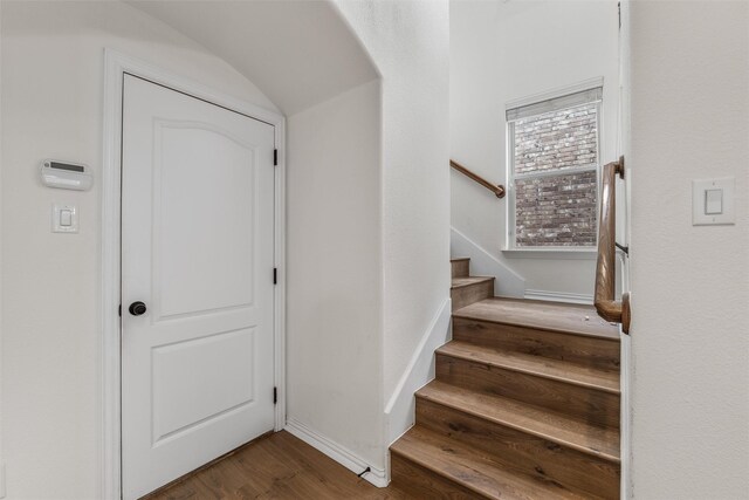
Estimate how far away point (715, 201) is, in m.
0.81
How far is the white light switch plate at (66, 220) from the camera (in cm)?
137.2
